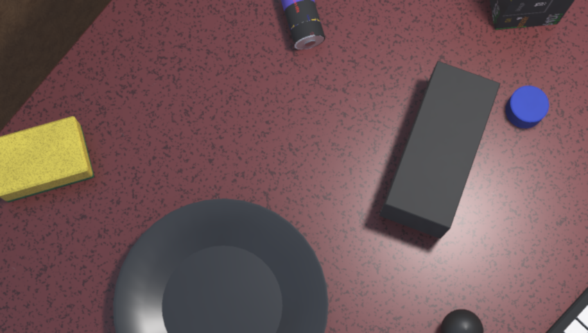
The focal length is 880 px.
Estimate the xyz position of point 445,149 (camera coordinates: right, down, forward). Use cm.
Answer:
(14.3, -1.6, 83.6)

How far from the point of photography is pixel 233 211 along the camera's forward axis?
33.87 inches

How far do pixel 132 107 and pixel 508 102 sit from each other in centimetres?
38.2

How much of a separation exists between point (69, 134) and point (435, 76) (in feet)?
1.18

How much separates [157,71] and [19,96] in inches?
28.36

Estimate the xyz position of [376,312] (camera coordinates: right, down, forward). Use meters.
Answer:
(0.079, 0.141, 0.853)

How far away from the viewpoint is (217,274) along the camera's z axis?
0.86 m

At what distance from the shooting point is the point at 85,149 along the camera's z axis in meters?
0.88

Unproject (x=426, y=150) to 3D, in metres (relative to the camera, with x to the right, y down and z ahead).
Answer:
(0.125, -0.015, 0.836)

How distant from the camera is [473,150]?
836mm

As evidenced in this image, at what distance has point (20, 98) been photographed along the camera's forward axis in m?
1.56

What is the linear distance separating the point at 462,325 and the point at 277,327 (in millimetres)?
174

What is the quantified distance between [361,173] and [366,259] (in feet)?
0.29

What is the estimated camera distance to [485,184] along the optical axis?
886 millimetres

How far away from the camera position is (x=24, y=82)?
5.030 ft

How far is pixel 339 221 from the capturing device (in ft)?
2.87

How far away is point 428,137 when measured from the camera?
2.753 ft

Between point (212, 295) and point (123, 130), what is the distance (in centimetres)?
19.3
